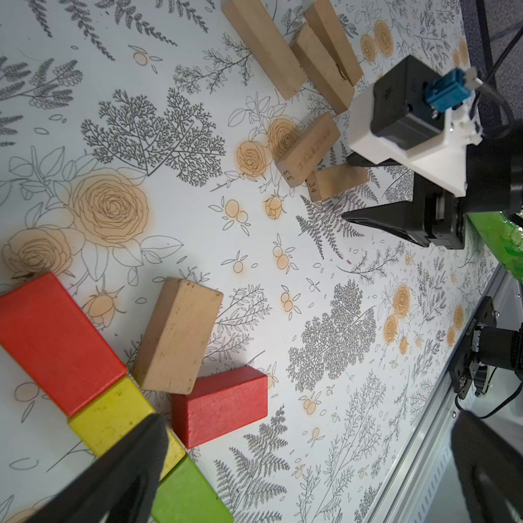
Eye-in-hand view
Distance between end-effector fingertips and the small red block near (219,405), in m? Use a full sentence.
The distance separating the small red block near (219,405) from the fingertips is 0.114 metres.
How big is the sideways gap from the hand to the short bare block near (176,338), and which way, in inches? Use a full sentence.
The left/right displacement of the short bare block near (176,338) relative to the tool tip is 2.9 inches left.
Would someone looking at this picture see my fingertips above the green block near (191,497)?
Yes.
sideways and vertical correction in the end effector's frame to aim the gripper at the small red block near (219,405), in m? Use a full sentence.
The in-plane displacement from the gripper axis to the small red block near (219,405) amounts to 0.054 metres left and 0.075 metres down.
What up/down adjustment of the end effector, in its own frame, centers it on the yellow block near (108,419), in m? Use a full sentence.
The up/down move of the end effector in its own frame that lines it up with the yellow block near (108,419) is 0.046 metres down.
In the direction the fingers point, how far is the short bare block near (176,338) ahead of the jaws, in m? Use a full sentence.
Only counting the approach direction, the short bare block near (176,338) is forward of the fingertip plane by 0.070 metres.
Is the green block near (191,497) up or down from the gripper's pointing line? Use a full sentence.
In the tool frame, pointing straight at the green block near (191,497) requires the gripper to move down.
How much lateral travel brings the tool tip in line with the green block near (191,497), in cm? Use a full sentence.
Centering the tool tip on the green block near (191,497) calls for a sideways translation of 6.7 centimetres left.
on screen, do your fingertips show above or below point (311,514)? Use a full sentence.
The fingertips appear above point (311,514) in the frame.
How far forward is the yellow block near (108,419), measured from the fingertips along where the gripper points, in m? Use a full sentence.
Ignoring sideways offset, the yellow block near (108,419) is ahead of the fingertips along the tool axis by 0.036 metres.
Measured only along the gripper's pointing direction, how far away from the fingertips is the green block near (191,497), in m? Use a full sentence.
Along the gripper's pointing direction, the green block near (191,497) lies ahead of the fingertips by 0.033 metres.
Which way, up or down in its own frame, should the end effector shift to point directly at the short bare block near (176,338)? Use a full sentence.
In the gripper's frame, the vertical direction toward the short bare block near (176,338) is down.
